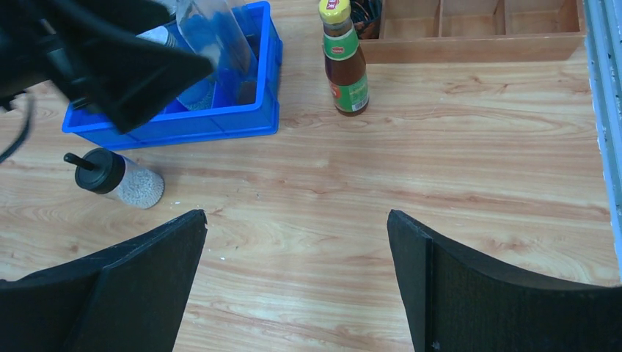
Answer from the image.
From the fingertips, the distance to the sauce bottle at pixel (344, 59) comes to 10.8 inches.
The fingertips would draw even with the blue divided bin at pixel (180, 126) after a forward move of 11.5 inches.
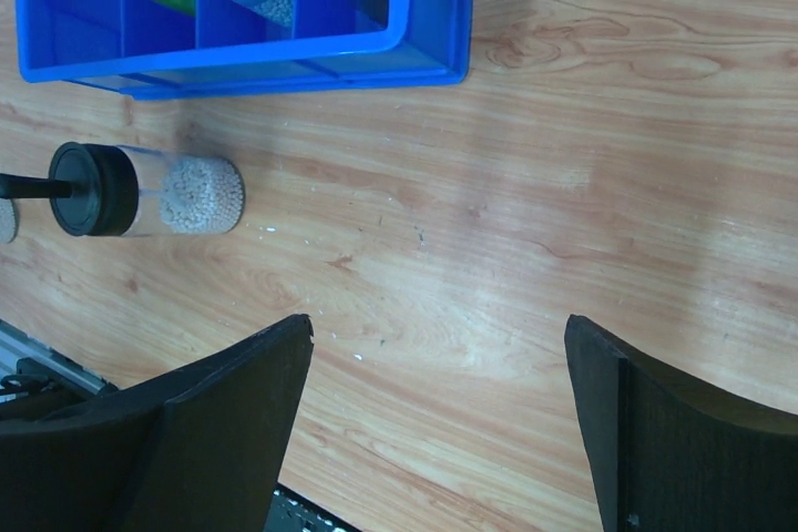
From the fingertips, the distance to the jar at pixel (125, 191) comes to 10.6 inches.
